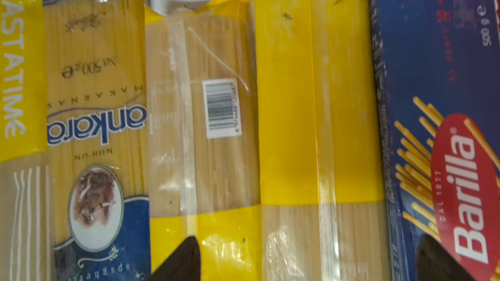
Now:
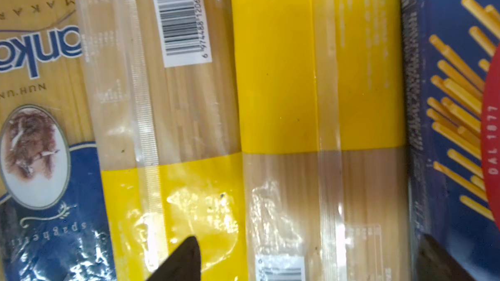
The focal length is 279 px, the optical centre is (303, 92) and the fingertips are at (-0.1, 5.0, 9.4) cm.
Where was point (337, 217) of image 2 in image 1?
[333, 257]
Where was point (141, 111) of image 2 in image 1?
[188, 171]
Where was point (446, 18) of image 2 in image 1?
[403, 110]
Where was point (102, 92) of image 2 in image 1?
[159, 156]
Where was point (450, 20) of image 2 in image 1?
[406, 112]
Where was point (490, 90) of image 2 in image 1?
[435, 159]
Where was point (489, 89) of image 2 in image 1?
[434, 159]
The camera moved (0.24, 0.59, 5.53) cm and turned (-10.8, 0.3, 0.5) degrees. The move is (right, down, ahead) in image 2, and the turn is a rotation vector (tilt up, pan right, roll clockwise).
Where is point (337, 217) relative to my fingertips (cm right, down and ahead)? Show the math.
In image 1: (333, 257)
Lens distortion: small, but non-square pixels can throw off triangulation
Depth ≈ 13.6 cm
Right of the camera ≈ 1.6 cm
Down from the camera ≈ 5.7 cm
From the fingertips = (right, down, depth) − fingertips = (1.6, 5.7, 13.6) − (-0.1, 5.0, 9.4) = (1.7, 0.7, 4.2) cm
Is that point where the fingertips would close? no
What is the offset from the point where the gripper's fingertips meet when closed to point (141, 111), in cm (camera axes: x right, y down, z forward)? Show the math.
In image 1: (188, 171)
Lens distortion: small
With the camera's turn undone = (188, 171) rotated by (10.8, -0.3, -0.5) degrees = (191, 118)
Parallax in x = 191 − 141 = 50 px
Pixels from centre = 191 − 303 = -112 px
Depth = (focal length × move right − pixels from centre × move ahead) / parallax = (279 × 0.24 − (-112) × 5.53) / 50 = (66.96 − (-619.36)) / 50 = 686.32 / 50 = 13.7 cm
Right of the camera = (x − centre x) × depth / focal length = (141 − 303) × 13.7 / 279 = -8.0 cm
Down from the camera = (y − centre y) × depth / focal length = (111 − 92) × 13.7 / 279 = 0.9 cm
From the fingertips = (right, down, depth) − fingertips = (-8.0, 0.9, 13.7) − (-0.1, 5.0, 9.4) = (-7.9, -4.1, 4.3) cm
Is that point where the fingertips would close? no
